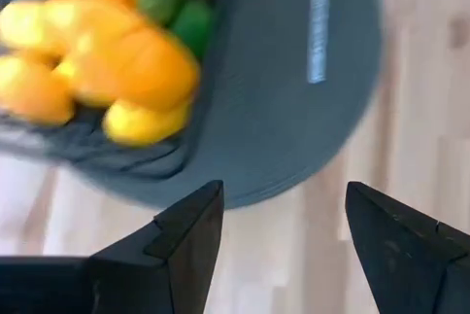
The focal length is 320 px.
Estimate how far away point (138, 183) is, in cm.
28.6
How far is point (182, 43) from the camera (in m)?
0.250
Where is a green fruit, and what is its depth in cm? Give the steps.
Pixel: (192, 23)
Edge pixels: (177, 15), (210, 35)
Size in pixels = √((210 - 177)² + (35 - 15)²) = 39 px
Physical size ≈ 3.1 cm
Depth = focal length · physical size / size in pixels = 320 · 3.1 / 39 = 25.4 cm
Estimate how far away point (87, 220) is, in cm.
27.9
